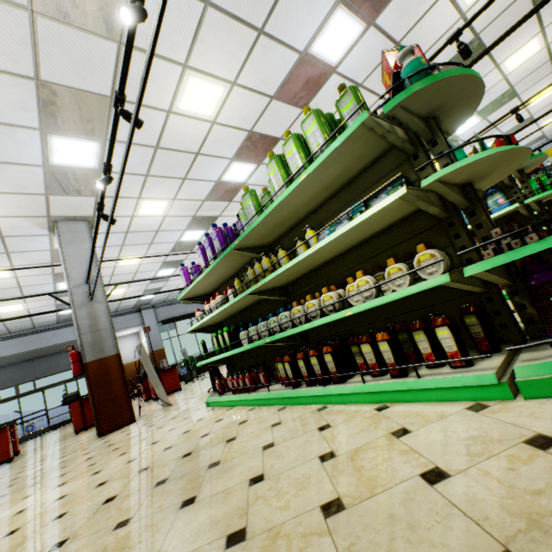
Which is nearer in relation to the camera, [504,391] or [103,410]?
[504,391]

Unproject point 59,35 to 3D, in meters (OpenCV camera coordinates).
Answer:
(-2.64, -2.94, 3.38)

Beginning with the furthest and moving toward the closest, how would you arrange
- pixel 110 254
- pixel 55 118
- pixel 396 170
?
pixel 110 254, pixel 55 118, pixel 396 170

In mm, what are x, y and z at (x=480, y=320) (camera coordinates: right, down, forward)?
(1381, 300, 1861)

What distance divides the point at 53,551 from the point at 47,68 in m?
5.12

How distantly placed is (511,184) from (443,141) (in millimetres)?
3697

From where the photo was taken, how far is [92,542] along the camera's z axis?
5.23ft

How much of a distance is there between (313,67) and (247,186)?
3479mm

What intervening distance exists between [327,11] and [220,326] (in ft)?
17.6

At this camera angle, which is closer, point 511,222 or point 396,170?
point 396,170

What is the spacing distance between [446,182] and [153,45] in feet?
7.22

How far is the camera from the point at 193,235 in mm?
9969

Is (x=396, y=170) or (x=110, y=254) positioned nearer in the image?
(x=396, y=170)

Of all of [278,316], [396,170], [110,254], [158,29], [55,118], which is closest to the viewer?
[158,29]

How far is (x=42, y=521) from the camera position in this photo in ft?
7.27

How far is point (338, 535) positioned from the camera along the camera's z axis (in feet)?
3.32

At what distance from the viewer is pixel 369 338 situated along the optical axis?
2283 mm

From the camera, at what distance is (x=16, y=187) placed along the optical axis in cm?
529

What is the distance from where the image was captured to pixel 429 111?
79.5 inches

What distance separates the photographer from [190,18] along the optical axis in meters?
3.67

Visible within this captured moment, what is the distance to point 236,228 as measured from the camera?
399 cm

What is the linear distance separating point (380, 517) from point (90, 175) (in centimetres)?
689

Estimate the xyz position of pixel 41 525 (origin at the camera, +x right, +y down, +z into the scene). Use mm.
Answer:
(-1808, 1928, 2131)
